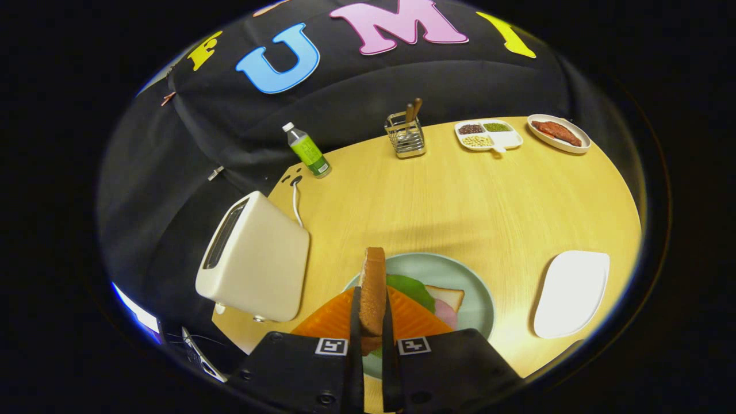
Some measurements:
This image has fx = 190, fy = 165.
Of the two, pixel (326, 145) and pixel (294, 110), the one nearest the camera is pixel (294, 110).
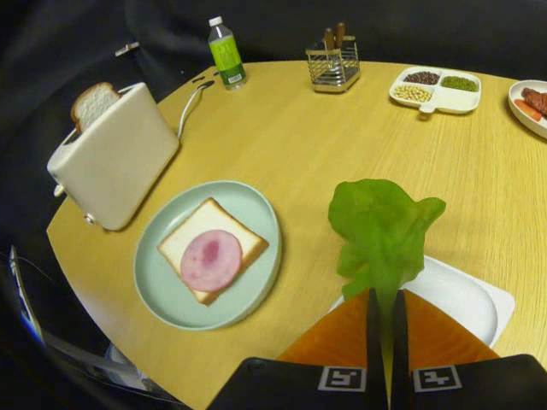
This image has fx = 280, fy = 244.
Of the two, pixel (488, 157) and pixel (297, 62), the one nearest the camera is pixel (488, 157).
